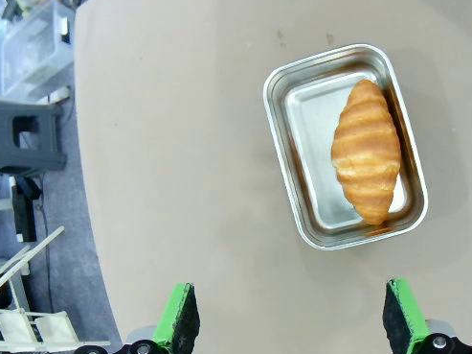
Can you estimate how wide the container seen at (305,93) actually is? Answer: Around 0.128 m.
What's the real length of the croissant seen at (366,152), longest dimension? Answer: Around 0.147 m.
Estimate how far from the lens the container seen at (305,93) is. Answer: Around 0.372 m.
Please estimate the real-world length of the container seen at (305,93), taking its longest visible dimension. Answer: Around 0.190 m.
